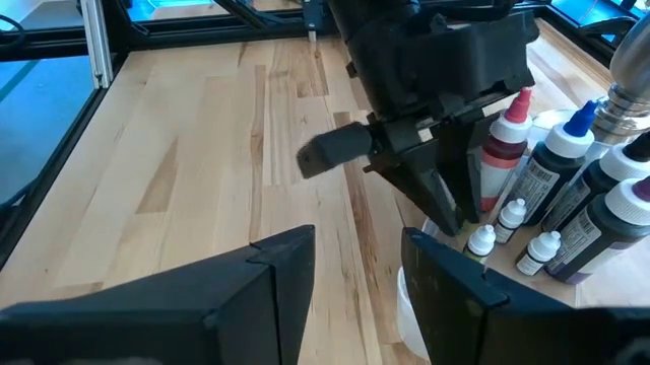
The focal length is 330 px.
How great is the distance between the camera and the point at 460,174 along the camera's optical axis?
0.23 m

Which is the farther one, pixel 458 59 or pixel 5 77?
pixel 5 77

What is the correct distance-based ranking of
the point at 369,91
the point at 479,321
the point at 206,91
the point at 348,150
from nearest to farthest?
1. the point at 479,321
2. the point at 348,150
3. the point at 369,91
4. the point at 206,91

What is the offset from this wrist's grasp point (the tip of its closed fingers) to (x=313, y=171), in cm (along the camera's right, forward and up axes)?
(-2.0, 7.2, 2.5)

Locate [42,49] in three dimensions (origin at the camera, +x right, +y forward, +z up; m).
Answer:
(-0.469, 0.530, 0.217)

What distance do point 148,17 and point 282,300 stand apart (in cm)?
69.1

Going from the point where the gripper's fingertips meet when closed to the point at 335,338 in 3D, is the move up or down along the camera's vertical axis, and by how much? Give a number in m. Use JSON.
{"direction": "down", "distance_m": 0.094}

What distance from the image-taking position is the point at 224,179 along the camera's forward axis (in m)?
0.35

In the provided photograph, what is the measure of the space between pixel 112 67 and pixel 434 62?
52.3cm

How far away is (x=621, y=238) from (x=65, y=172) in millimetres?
504

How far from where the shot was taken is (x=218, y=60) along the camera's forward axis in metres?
0.52

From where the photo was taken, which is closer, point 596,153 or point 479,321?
point 479,321

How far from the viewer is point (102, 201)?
0.33 m

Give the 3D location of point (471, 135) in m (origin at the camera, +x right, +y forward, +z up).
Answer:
(0.094, 0.220, 0.032)

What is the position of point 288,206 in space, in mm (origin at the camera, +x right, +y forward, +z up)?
(-41, 321, -23)

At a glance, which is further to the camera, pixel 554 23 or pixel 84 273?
pixel 554 23

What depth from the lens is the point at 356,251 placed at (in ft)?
0.93

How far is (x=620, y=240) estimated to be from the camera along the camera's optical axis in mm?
212

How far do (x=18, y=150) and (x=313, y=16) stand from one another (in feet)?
1.46

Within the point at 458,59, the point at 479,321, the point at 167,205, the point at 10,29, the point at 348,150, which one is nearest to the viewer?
the point at 479,321

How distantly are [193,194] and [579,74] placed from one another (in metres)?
0.53

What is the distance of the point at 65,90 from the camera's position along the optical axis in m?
0.47

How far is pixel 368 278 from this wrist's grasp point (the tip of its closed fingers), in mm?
170

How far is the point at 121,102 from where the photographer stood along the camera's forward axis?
446 millimetres

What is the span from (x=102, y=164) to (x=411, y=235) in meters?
0.39

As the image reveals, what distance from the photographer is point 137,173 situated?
355 mm

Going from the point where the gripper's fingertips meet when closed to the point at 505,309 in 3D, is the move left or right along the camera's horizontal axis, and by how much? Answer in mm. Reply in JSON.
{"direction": "right", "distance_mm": 19}
